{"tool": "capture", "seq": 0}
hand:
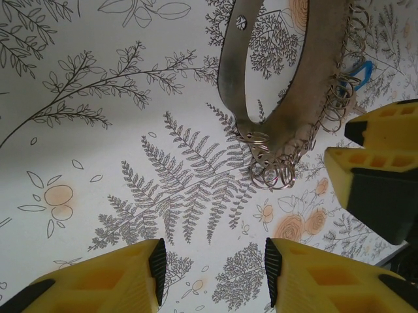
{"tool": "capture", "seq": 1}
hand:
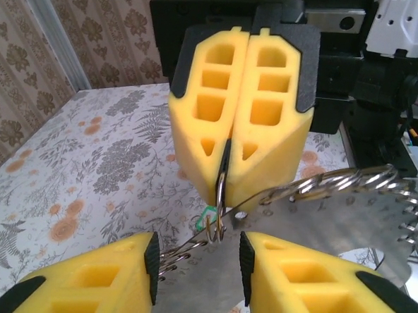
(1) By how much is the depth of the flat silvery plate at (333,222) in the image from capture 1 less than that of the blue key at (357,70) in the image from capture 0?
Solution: 131 millimeters.
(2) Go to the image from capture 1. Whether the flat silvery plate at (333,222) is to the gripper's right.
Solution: Yes.
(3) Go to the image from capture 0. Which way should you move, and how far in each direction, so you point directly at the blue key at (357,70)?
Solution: Right 134 millimeters, then up 42 millimeters.
